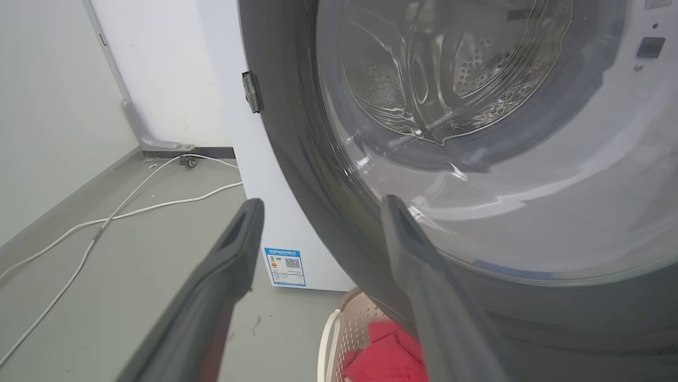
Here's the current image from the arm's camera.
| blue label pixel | (283, 267) |
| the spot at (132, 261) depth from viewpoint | 74.2 centimeters |
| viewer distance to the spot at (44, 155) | 77.4 centimeters |
